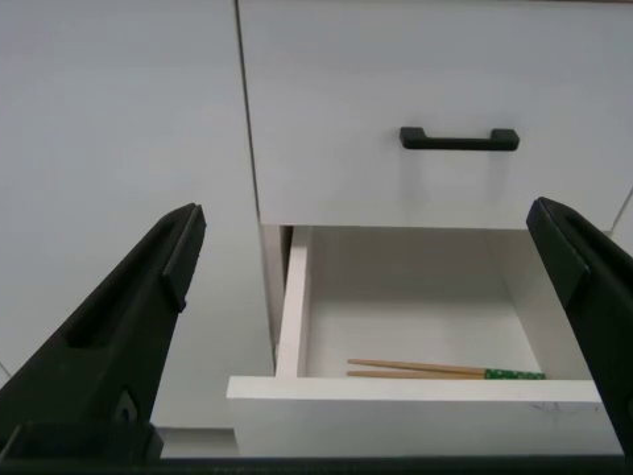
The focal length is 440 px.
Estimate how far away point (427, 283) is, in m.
0.619
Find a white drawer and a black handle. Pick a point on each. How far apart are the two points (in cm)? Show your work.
White drawer: pixel (427, 296), depth ≈ 60.0 cm
Black handle: pixel (504, 139), depth ≈ 37.2 cm
Gap across the image ≈ 16.3 cm
Depth gap = 60.0 - 37.2 = 22.8 cm
Distance = sqrt(gap across the image^2 + depth gap^2) = sqrt(16.3^2 + 22.8^2) = 28.0 cm
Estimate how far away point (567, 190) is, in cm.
42.3
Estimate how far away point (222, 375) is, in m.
0.582
